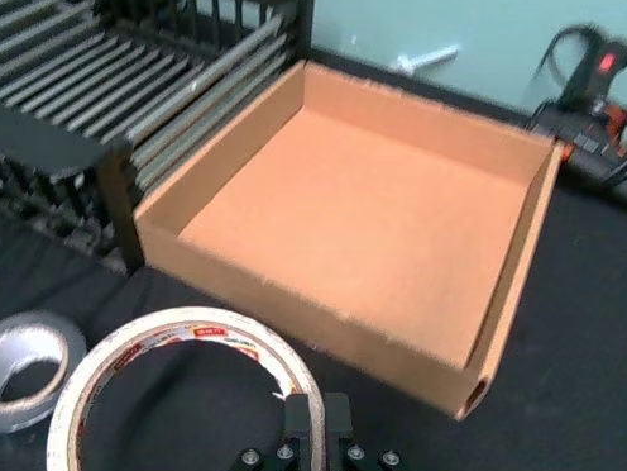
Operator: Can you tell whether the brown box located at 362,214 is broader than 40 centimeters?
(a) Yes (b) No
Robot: (b)
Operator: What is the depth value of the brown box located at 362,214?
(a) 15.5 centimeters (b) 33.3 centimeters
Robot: (b)
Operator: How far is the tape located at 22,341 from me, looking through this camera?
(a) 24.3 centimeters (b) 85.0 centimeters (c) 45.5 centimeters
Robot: (a)
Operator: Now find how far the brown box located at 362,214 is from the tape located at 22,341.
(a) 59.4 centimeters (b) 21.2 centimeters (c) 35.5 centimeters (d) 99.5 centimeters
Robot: (b)
